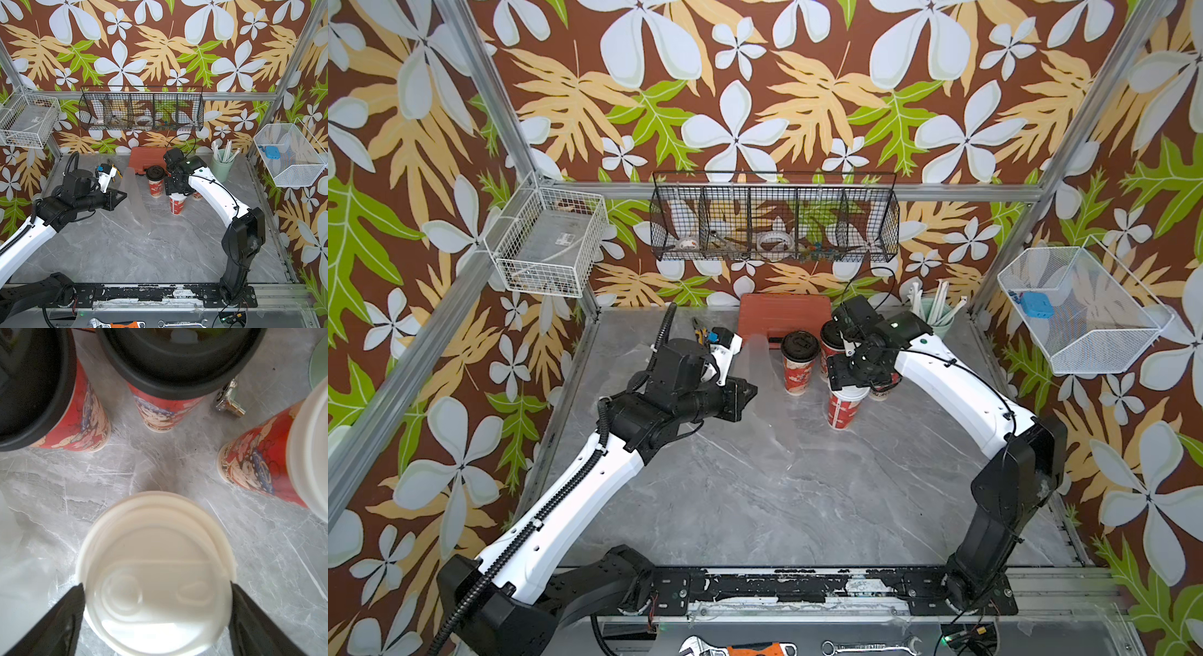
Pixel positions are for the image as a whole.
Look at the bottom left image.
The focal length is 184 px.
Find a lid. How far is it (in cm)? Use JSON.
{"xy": [156, 584], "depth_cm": 8.8}
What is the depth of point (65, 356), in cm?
8.9
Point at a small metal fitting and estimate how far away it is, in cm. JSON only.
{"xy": [228, 400], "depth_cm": 23.6}
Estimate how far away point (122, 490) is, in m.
0.267
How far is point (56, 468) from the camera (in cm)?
26.4
